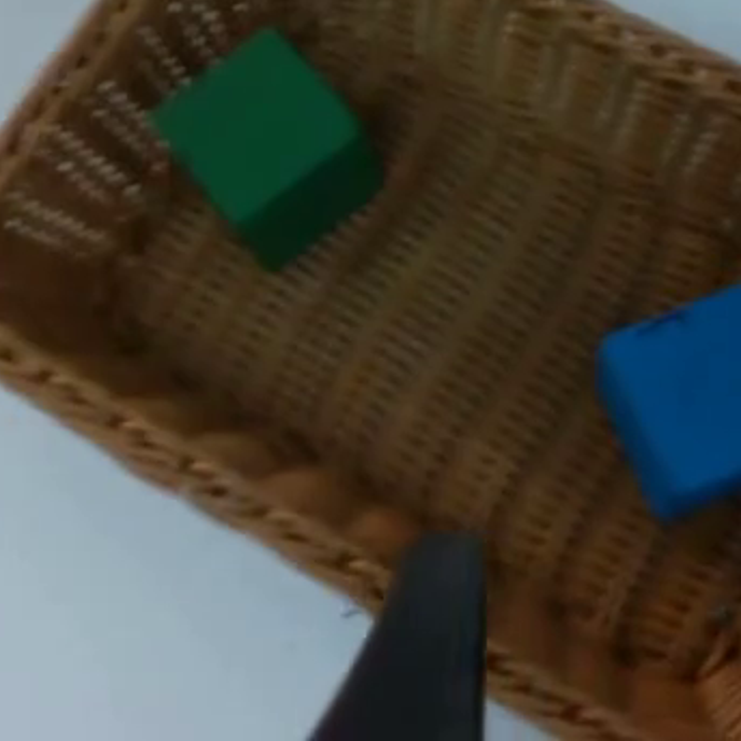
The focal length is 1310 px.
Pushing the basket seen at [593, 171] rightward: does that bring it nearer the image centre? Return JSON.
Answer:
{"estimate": "no"}
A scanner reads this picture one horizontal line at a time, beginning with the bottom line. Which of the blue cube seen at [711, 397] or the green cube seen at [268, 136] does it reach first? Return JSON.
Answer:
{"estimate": "the blue cube"}
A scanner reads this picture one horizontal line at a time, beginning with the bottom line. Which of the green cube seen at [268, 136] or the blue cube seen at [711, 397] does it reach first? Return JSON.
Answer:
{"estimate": "the blue cube"}
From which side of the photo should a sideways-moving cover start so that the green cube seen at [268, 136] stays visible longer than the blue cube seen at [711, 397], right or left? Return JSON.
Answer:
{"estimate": "right"}
